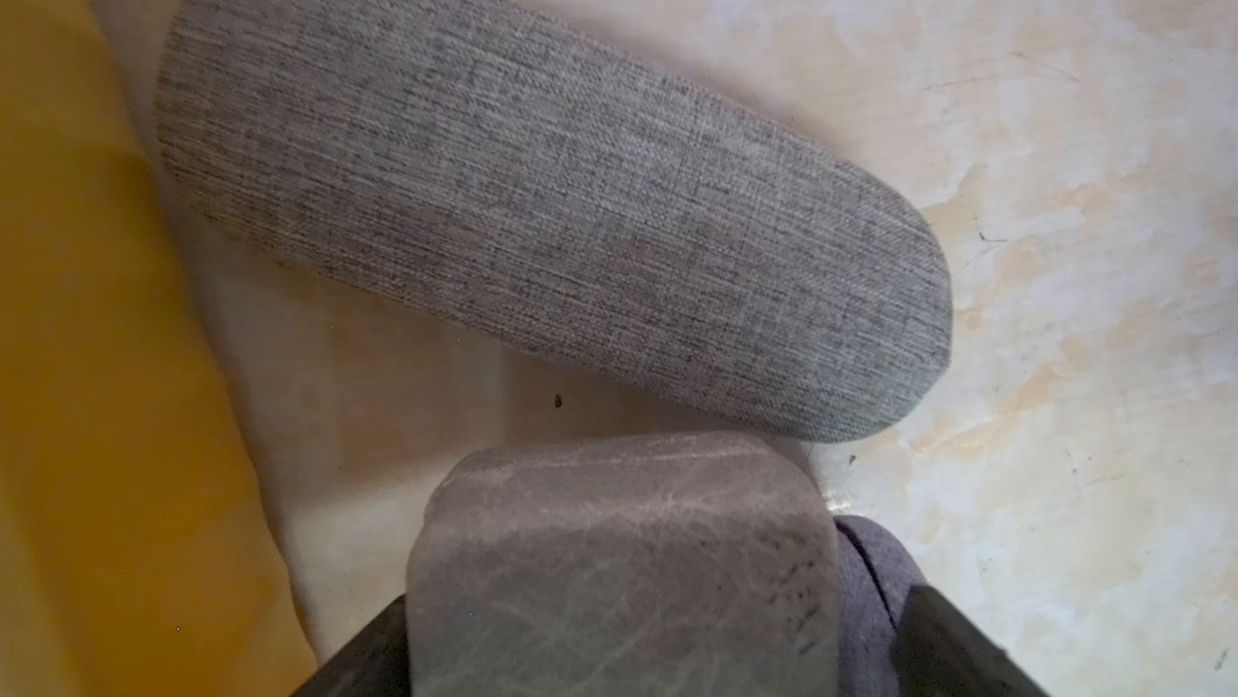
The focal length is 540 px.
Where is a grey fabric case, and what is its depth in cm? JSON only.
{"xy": [549, 193], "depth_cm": 9.4}
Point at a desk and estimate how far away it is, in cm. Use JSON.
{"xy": [1129, 193], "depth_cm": 15.0}
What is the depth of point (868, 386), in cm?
10.9
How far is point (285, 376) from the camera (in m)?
0.126
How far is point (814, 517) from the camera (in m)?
0.078
